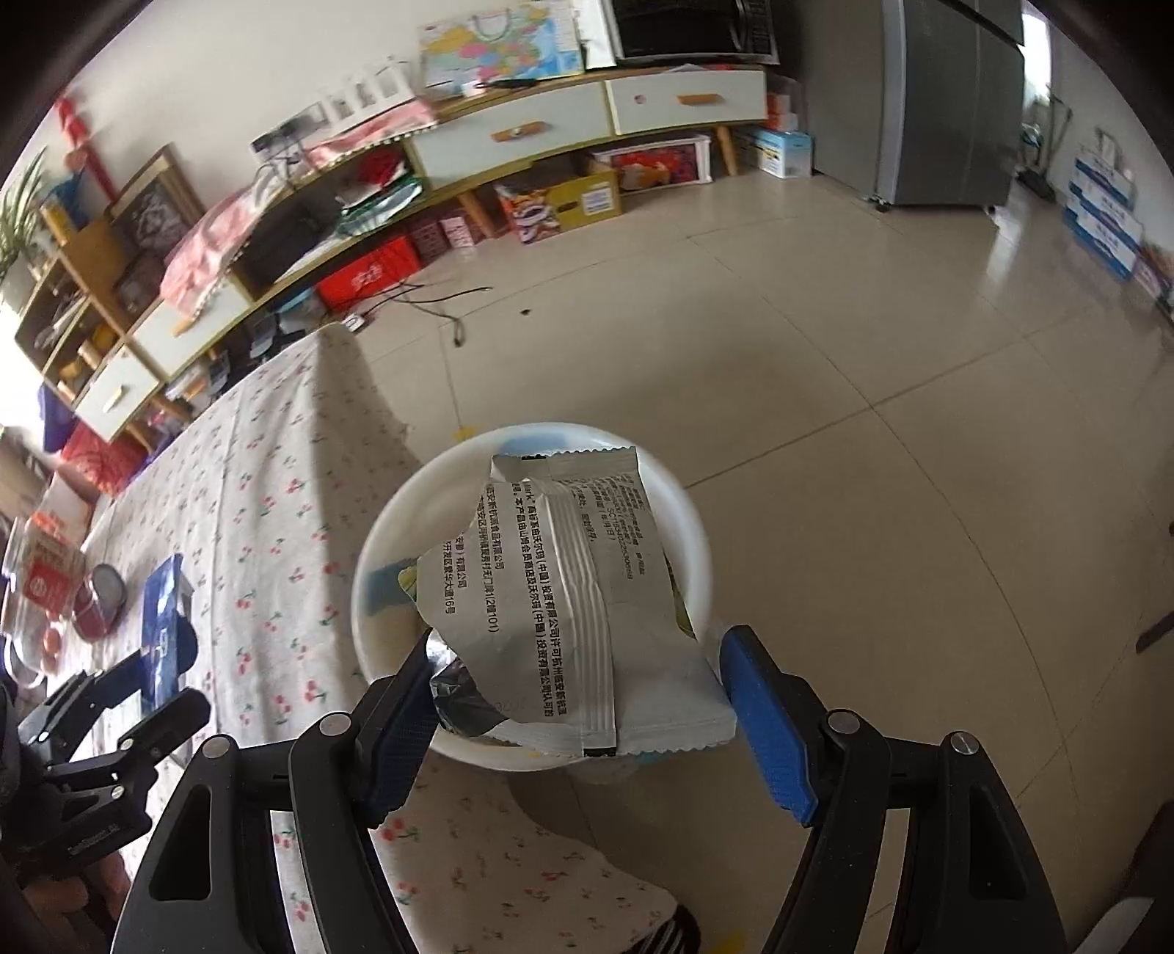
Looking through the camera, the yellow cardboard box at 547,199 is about 34.9 inches away.
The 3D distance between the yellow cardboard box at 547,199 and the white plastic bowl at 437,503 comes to 38.3 inches.
